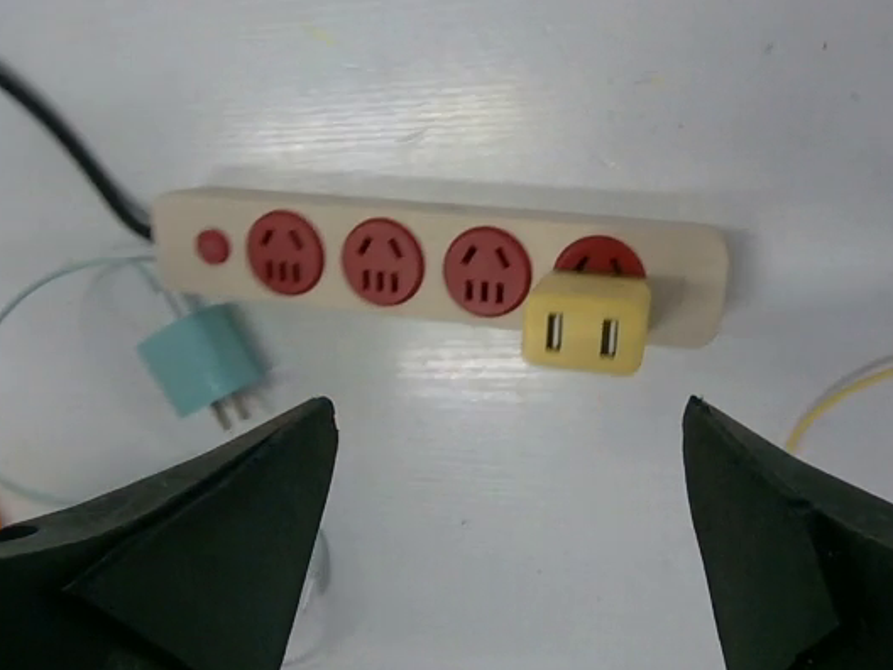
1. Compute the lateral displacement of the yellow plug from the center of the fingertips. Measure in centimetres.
2.2cm right
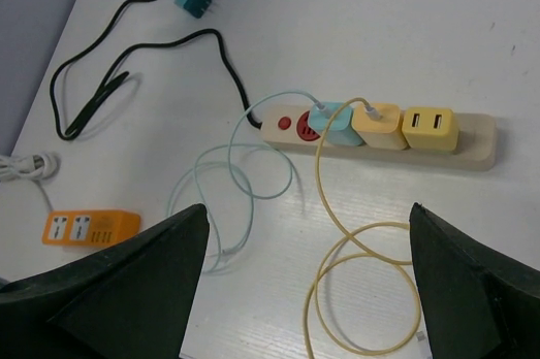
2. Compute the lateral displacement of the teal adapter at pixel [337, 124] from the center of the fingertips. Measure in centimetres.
1.8cm right
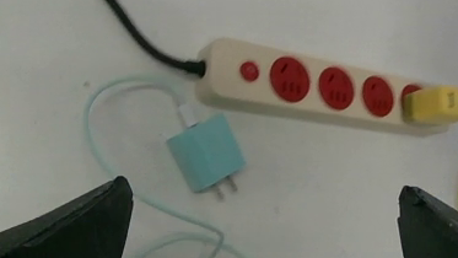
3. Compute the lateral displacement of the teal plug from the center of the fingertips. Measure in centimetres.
5.0cm left
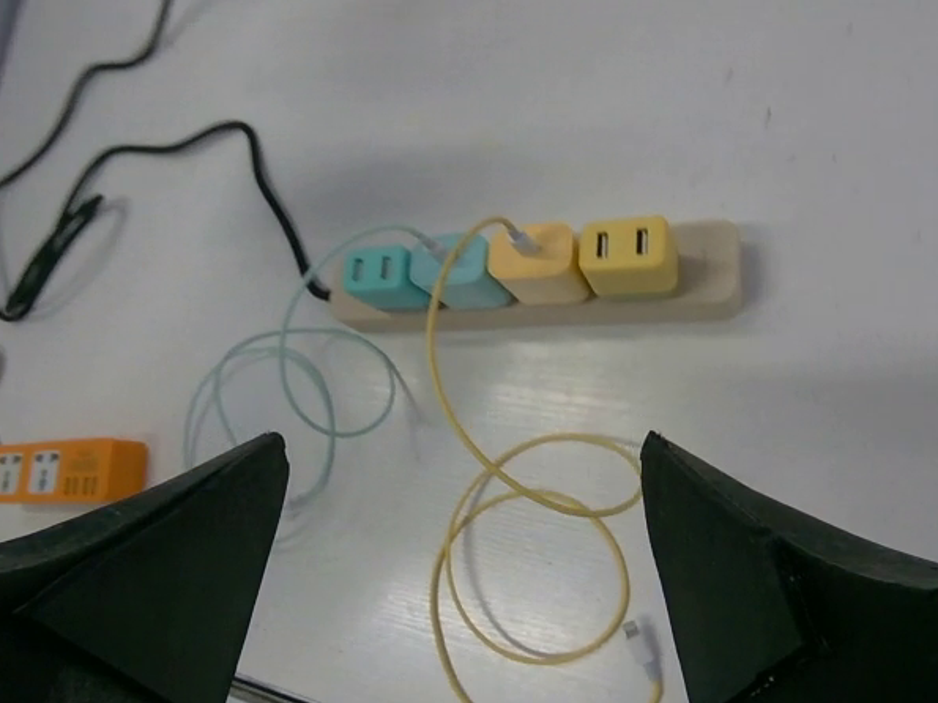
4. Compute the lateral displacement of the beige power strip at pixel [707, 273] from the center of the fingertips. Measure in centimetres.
11.6cm right
